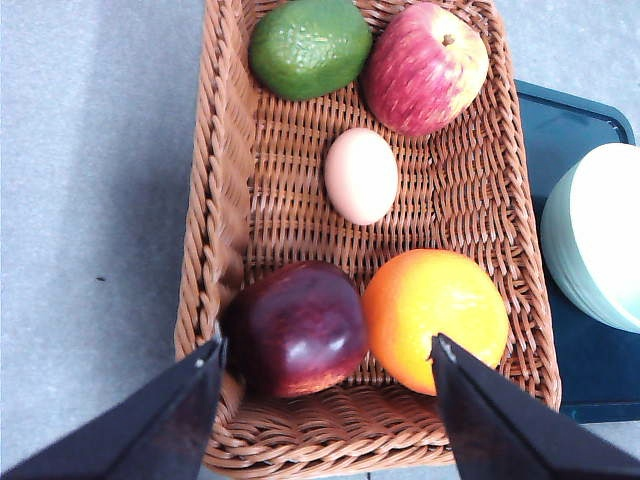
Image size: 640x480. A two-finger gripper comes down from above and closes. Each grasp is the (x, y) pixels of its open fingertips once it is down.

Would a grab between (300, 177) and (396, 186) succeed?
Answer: Yes

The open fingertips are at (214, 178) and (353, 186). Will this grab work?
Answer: No

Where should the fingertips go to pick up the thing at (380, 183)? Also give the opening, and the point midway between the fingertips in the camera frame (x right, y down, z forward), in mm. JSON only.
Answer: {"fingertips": [[285, 168], [409, 201]], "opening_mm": 85, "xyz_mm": [11, -34, 284]}

